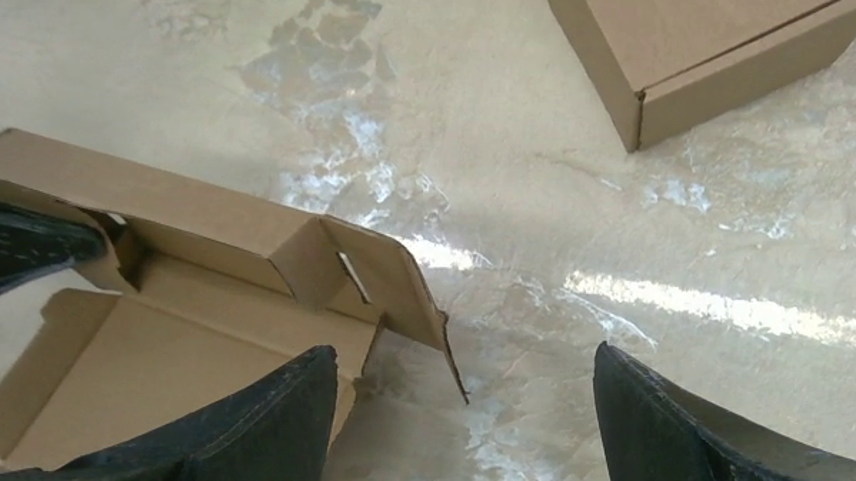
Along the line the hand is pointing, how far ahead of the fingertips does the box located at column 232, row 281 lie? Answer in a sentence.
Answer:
Only counting the approach direction, the box located at column 232, row 281 is forward of the fingertip plane by 3.0 in.
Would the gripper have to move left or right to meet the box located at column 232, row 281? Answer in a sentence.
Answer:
From the hand's current position, the box located at column 232, row 281 is to the left.
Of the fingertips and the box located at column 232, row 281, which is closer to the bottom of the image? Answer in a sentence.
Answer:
The fingertips are closer to the bottom edge than the box located at column 232, row 281.
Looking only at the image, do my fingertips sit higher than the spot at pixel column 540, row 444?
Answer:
Yes.
